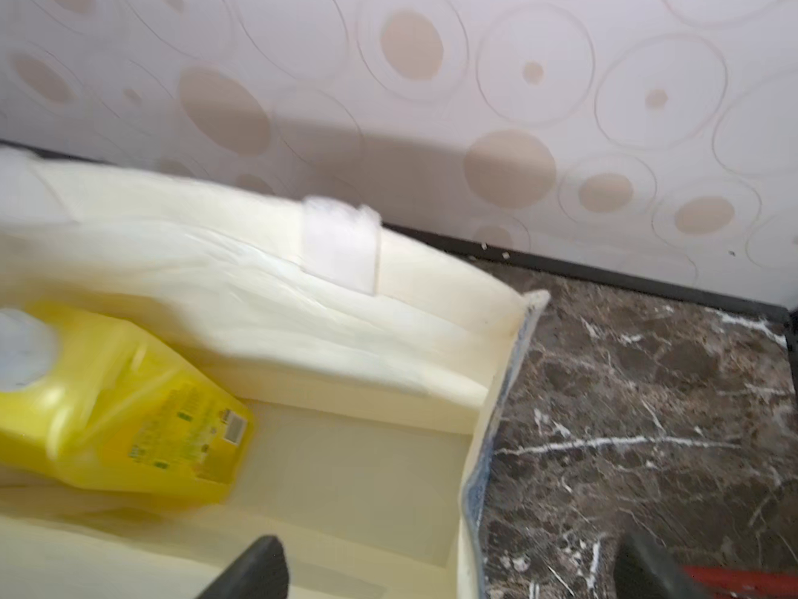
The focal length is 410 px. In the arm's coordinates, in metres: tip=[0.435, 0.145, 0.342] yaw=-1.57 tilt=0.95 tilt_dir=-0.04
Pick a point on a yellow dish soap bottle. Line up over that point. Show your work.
Yellow dish soap bottle: at (90, 406)
Spot straight below the gripper: (431, 556)
Offset right in the image ≈ -0.190 m
Offset up in the image ≈ 0.066 m
Image right, in the arm's axes = (cos(yaw), sin(yaw)) = (cos(-1.57), sin(-1.57)) = (0.001, -1.000)
Image up, in the arm's axes = (-sin(yaw), cos(yaw)) = (1.000, 0.001)
Move = offset right × image right + offset up × image up = -0.190 × (0.001, -1.000) + 0.066 × (1.000, 0.001) = (0.066, 0.190) m
Goal = tip + move = (0.435, 0.145) + (0.066, 0.190) = (0.501, 0.335) m
Length of the move = √(0.066² + 0.190²) = 0.201 m
Lined up already (within 0.02 m)? 0.201 ≥ 0.02, so no
